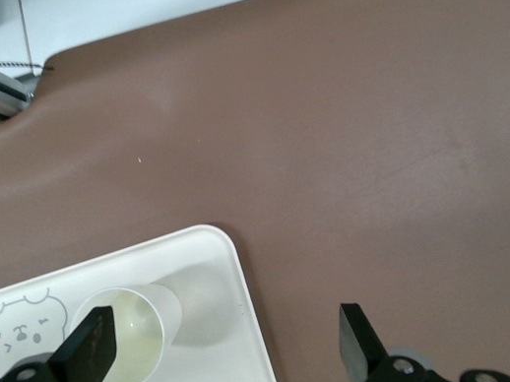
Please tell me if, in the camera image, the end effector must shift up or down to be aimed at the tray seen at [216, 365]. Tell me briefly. Down, as the camera sees it.
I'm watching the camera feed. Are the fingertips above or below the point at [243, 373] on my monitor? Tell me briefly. In the picture, the fingertips are above the point at [243, 373].
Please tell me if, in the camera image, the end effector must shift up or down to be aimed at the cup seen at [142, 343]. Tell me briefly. Down, as the camera sees it.
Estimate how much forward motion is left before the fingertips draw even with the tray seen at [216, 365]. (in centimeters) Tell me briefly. Around 17.6 centimeters to go.
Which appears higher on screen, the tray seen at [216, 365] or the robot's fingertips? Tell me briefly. In the photo, the robot's fingertips appear higher than the tray seen at [216, 365].
